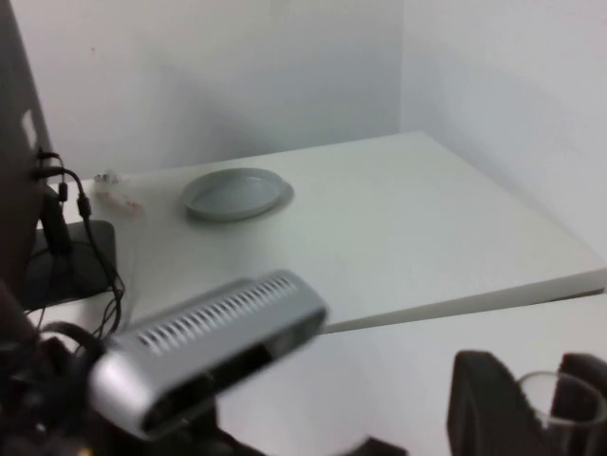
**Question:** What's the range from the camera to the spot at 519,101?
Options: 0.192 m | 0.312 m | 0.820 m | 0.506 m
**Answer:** 0.820 m

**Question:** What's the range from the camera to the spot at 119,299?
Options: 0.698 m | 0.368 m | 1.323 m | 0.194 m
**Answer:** 0.698 m

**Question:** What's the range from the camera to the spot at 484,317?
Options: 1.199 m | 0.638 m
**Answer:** 0.638 m

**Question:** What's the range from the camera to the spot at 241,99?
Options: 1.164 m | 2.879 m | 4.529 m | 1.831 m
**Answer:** 1.164 m

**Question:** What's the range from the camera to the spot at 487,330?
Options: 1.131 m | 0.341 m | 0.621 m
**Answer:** 0.621 m

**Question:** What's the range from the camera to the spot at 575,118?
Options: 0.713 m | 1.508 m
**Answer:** 0.713 m

